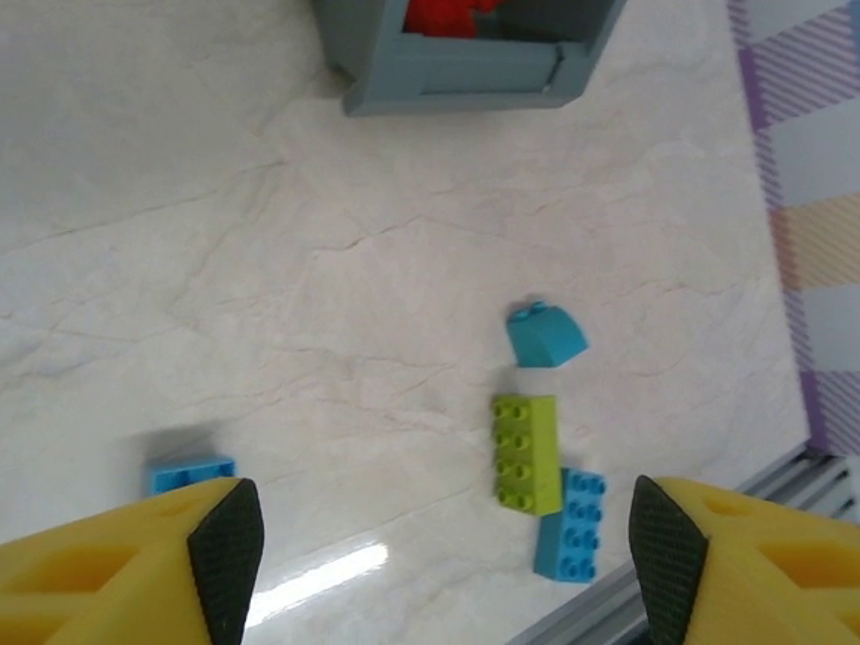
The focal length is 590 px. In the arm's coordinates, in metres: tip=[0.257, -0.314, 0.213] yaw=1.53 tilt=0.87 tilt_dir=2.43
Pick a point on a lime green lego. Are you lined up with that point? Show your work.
Lime green lego: at (526, 420)
Going straight down, the gripper lands at: (168, 441)
Offset right in the picture ~ 0.176 m
Offset up in the picture ~ 0.005 m
Picture right, in the arm's axes = (cos(yaw), sin(yaw)) = (cos(1.53), sin(1.53)) = (0.041, 0.999)
Picture up, in the arm's axes = (-sin(yaw), cos(yaw)) = (-0.999, 0.041)
Move = offset right * picture right + offset up * picture up = 0.176 * (0.041, 0.999) + 0.005 * (-0.999, 0.041) = (0.002, 0.176) m
Goal = tip + move = (0.257, -0.314) + (0.002, 0.176) = (0.259, -0.138) m
Distance to move = sqrt(0.002**2 + 0.176**2) = 0.176 m
Lined up (within 0.02 m)? 0.176 >= 0.02, so no
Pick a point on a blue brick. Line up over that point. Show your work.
Blue brick: at (568, 536)
Going straight down, the gripper lands at: (168, 441)
Offset right in the picture ~ 0.215 m
Offset up in the picture ~ -0.062 m
Picture right, in the arm's axes = (cos(yaw), sin(yaw)) = (cos(1.53), sin(1.53)) = (0.041, 0.999)
Picture up, in the arm's axes = (-sin(yaw), cos(yaw)) = (-0.999, 0.041)
Move = offset right * picture right + offset up * picture up = 0.215 * (0.041, 0.999) + (-0.062) * (-0.999, 0.041) = (0.071, 0.212) m
Goal = tip + move = (0.257, -0.314) + (0.071, 0.212) = (0.328, -0.102) m
Distance to move = sqrt(0.071**2 + 0.212**2) = 0.224 m
Already lined up (within 0.02 m)? 0.224 >= 0.02, so no
